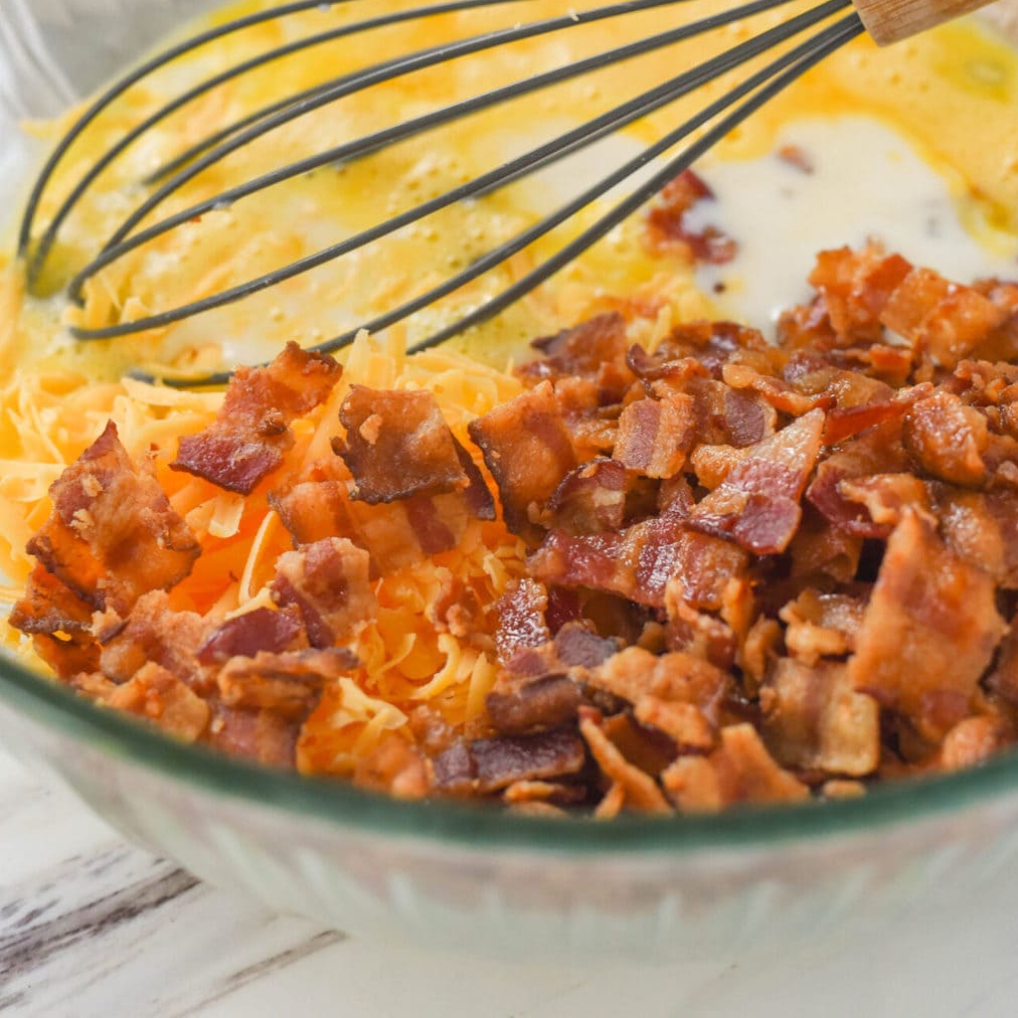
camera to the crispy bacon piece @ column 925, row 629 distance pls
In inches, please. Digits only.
11.7
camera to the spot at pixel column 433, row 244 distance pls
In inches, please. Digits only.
15.9
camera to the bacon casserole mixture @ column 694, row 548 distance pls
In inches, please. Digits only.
12.5
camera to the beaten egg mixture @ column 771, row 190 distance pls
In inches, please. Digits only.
16.1
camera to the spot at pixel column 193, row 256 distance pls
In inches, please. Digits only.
15.7
